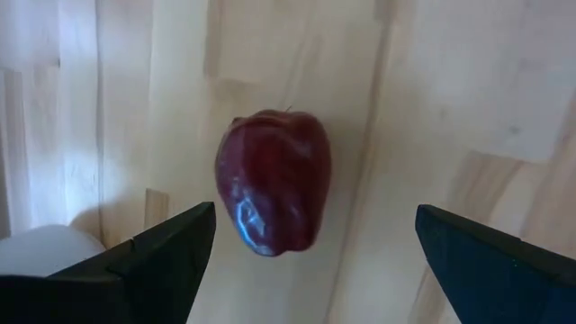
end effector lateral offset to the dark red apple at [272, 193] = left by 0.02 meters
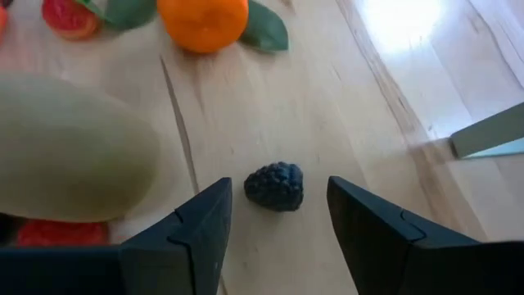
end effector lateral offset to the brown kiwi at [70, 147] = left by 0.07 meters
